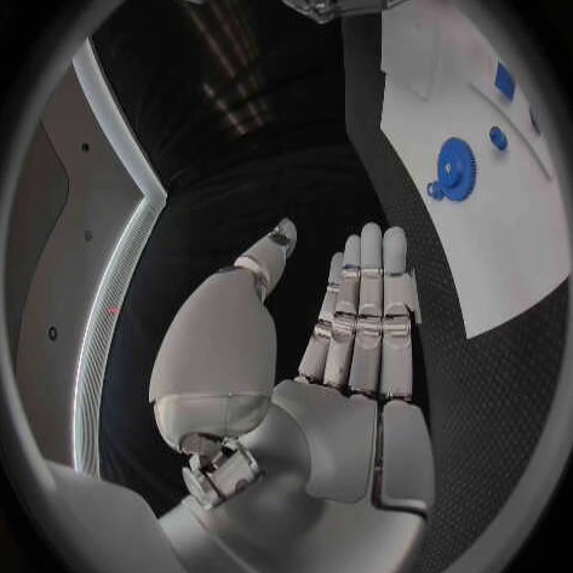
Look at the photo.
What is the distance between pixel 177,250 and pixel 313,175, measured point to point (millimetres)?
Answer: 1139 millimetres.
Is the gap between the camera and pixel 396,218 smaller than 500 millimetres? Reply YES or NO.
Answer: YES.
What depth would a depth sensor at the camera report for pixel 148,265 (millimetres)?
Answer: 1208 millimetres.
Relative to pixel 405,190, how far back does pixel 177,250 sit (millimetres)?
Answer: 886 millimetres.
